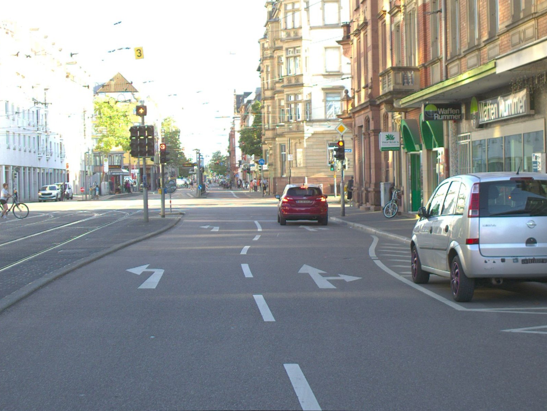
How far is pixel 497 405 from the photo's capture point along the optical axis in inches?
316

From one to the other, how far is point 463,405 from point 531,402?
0.50 m

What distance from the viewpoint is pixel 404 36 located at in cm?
4712

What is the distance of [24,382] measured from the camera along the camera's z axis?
28.6ft

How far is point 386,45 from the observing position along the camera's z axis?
168 ft

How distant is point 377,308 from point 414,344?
3.05 m

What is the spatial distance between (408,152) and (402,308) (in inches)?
1299

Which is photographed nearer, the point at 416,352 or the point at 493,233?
the point at 416,352

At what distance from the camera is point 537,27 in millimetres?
26788

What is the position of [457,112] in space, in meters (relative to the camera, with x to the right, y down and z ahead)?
(5.26, -2.63, 33.51)

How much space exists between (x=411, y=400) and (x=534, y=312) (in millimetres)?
5854

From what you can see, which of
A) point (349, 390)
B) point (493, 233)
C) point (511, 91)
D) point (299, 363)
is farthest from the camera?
point (511, 91)

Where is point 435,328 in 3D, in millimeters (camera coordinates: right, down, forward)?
(1672, 1265, 12151)

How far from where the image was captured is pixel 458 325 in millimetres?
12533

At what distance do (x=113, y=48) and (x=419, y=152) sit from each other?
1313 centimetres

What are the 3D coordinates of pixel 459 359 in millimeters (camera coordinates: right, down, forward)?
(1627, 1331, 10259)

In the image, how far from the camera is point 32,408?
25.5 ft

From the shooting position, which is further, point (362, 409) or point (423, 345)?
point (423, 345)

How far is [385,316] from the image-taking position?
43.6 feet

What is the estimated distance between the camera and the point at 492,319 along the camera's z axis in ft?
43.2

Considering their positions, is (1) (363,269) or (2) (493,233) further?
(1) (363,269)

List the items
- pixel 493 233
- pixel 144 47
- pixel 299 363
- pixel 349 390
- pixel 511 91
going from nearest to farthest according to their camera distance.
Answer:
pixel 349 390 < pixel 299 363 < pixel 493 233 < pixel 511 91 < pixel 144 47

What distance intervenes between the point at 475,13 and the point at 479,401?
27113mm
